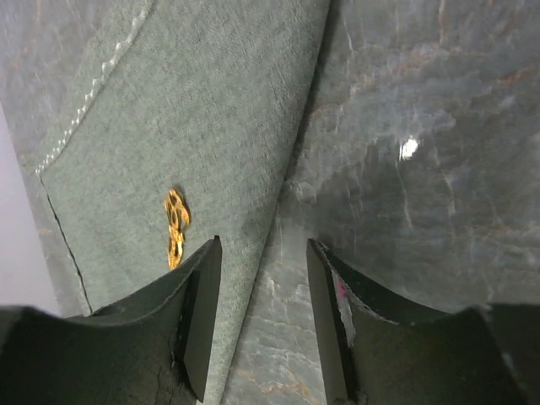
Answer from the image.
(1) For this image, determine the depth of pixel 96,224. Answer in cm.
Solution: 31.5 centimeters
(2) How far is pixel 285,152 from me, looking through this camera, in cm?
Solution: 15.3 centimeters
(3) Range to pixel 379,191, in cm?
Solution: 12.9 centimeters
